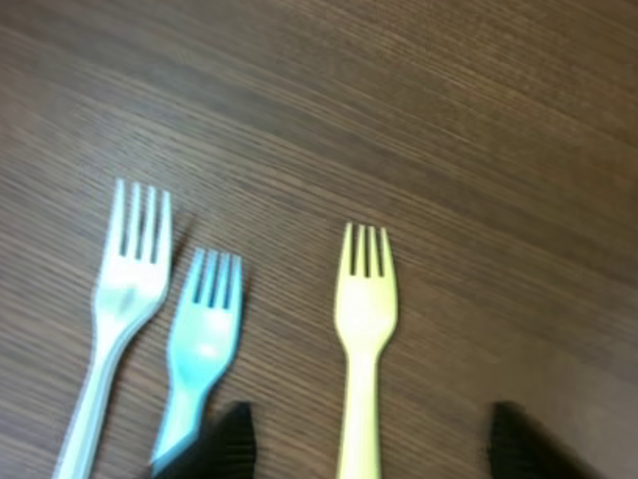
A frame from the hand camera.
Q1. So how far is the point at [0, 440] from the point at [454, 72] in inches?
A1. 9.9

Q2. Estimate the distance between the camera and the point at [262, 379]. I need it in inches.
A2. 8.6

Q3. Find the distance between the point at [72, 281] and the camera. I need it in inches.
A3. 8.7

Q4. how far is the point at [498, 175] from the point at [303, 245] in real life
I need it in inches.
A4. 3.8

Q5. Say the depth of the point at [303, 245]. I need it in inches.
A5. 8.9

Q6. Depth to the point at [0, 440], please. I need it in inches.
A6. 8.3

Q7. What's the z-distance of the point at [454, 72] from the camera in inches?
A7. 9.4

